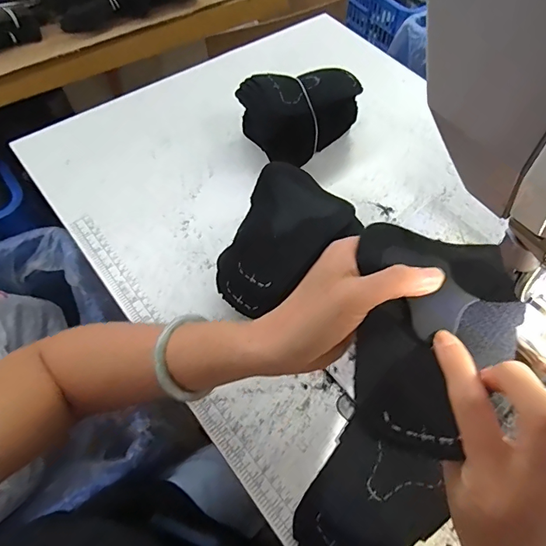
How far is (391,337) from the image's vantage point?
9.75 inches

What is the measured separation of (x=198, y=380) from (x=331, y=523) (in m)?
0.159

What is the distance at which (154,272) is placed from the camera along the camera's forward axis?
47.1 cm

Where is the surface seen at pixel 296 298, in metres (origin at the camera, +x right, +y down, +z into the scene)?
(0.016, 0.016, 0.271)

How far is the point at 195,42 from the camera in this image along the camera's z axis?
0.739 m

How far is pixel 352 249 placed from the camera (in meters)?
0.269

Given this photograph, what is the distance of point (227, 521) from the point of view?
0.516m

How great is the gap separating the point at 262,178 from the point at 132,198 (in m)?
0.177

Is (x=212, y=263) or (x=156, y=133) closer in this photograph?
(x=212, y=263)

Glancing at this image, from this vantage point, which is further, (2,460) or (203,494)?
(203,494)

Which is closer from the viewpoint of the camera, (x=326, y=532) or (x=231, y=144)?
(x=326, y=532)

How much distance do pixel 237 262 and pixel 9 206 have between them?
51.0 cm

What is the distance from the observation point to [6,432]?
0.311 m

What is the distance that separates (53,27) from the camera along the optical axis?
0.646 metres

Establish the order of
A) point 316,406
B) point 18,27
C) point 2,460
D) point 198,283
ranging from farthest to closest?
point 18,27 → point 198,283 → point 316,406 → point 2,460

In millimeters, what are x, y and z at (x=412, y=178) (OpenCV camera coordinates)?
(182, -123, 532)

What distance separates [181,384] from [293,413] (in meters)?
0.125

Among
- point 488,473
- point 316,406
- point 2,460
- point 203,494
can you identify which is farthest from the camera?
point 203,494

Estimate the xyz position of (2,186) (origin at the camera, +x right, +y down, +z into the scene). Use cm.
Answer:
(-42.9, -14.2, 72.4)

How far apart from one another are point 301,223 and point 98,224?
0.240m

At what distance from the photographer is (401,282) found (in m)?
0.248

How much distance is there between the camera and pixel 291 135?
50.5 cm

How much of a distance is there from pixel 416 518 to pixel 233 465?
0.507 ft
